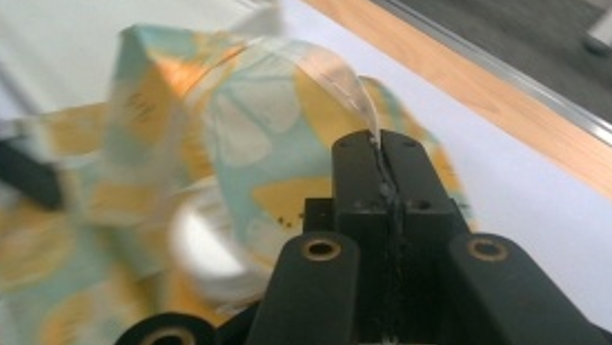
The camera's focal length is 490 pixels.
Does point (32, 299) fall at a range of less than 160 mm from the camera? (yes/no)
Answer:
no
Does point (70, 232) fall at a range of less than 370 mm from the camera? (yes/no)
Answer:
yes
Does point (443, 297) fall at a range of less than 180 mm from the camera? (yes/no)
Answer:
yes
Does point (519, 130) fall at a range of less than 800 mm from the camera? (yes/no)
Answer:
yes
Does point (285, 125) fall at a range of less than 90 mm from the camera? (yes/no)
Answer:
no
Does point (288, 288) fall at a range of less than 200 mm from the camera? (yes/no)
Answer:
yes
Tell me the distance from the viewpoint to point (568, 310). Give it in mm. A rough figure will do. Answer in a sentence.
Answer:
The image puts point (568, 310) at a depth of 57 mm.
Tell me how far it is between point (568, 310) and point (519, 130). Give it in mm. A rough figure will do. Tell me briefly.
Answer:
Straight-line distance, point (568, 310) to point (519, 130): 351 mm.
